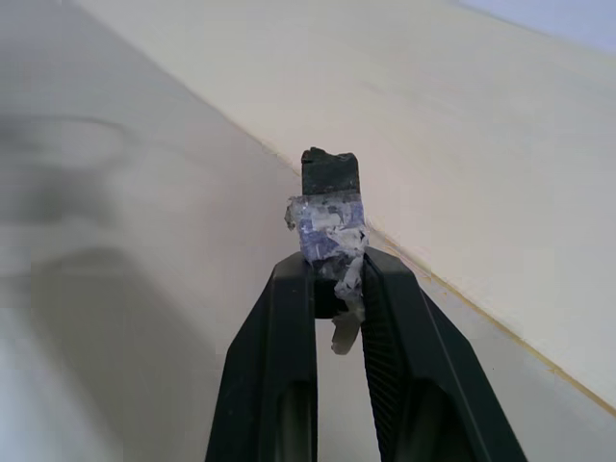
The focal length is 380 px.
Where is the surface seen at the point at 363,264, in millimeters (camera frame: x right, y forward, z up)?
(14, 88, -8)

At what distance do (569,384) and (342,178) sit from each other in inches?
7.90

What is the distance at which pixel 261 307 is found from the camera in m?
0.072

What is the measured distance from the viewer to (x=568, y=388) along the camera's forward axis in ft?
0.674

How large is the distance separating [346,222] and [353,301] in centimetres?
1.9

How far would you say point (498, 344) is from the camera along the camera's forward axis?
0.730ft

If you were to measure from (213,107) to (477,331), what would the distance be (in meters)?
0.315

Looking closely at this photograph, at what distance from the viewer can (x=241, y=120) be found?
37.2cm

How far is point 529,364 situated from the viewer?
0.214 meters

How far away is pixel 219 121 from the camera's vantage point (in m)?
0.371

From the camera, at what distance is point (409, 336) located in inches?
2.56

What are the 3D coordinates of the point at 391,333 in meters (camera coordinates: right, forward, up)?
(0.016, 0.067, -0.018)

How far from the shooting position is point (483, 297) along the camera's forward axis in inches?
9.50

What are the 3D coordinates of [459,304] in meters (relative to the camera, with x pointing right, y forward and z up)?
(0.099, 0.239, -0.046)

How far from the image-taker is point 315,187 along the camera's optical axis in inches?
3.84

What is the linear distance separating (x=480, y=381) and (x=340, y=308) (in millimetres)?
35
